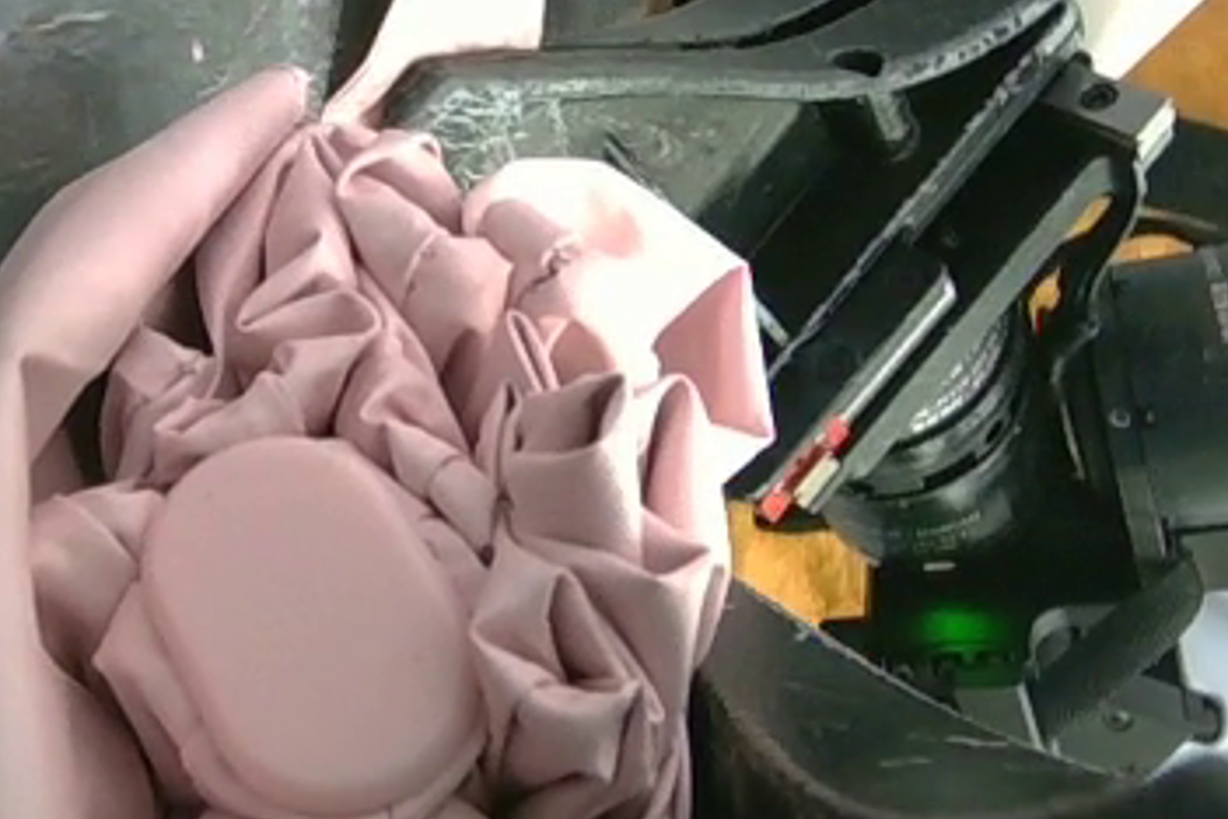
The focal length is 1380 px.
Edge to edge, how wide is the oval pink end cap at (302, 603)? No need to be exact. 2 cm
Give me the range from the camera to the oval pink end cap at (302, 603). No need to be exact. 9 cm
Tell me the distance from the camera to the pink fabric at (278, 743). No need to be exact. 8 cm
